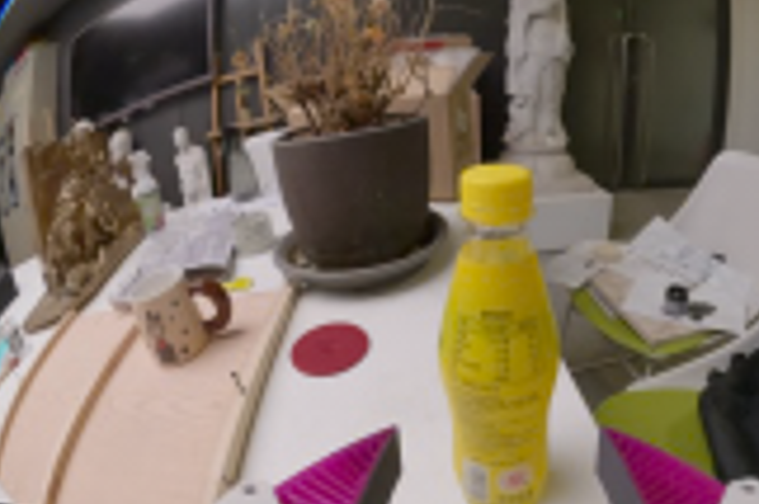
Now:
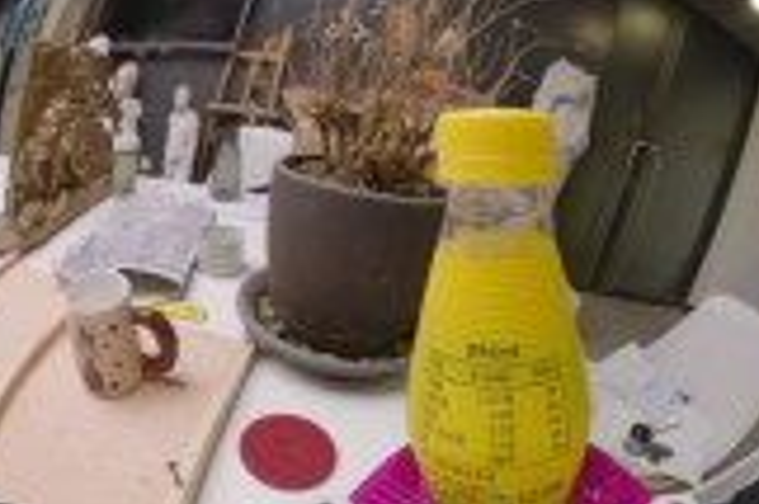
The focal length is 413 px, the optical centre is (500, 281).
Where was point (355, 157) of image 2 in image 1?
[332, 114]
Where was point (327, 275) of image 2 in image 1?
[333, 207]
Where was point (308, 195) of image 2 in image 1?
[302, 152]
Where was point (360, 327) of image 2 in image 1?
[373, 241]
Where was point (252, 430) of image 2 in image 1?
[299, 344]
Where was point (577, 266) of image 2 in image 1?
[603, 165]
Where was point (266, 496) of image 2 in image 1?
[315, 384]
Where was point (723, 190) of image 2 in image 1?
[724, 61]
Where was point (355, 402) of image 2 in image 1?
[383, 301]
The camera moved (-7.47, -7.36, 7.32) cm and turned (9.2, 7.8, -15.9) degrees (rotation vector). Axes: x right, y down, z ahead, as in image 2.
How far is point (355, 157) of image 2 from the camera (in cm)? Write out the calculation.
Same point in image 1: (332, 114)
Lens distortion: too large to triangulate
Depth ≈ 41.2 cm
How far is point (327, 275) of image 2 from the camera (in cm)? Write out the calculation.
Same point in image 1: (333, 207)
Lens distortion: too large to triangulate
Depth ≈ 38.9 cm
